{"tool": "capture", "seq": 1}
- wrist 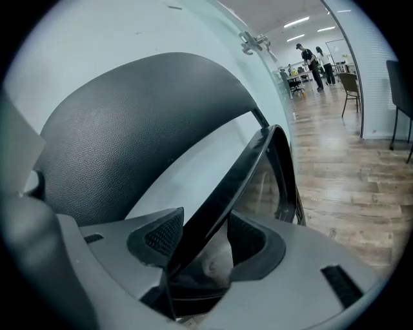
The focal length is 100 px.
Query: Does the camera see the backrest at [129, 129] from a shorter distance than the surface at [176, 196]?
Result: yes
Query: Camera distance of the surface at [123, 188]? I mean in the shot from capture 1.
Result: about 10.5cm
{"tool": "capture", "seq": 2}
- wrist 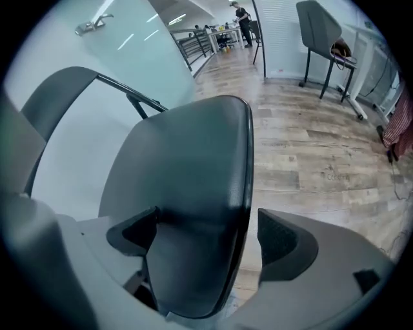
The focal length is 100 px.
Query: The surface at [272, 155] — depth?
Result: about 48.0cm
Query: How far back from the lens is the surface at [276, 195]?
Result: about 40.5cm
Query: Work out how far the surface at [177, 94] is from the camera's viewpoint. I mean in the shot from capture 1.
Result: about 14.3cm
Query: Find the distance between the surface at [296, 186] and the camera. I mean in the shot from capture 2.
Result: about 38.0cm
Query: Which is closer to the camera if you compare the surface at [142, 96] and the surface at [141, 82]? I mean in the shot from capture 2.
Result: the surface at [142, 96]
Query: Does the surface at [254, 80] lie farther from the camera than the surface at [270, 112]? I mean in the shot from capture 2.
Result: yes
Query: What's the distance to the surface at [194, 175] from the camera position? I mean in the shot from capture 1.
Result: about 22.2cm
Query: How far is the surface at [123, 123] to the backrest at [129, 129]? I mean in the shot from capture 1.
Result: about 1.5cm
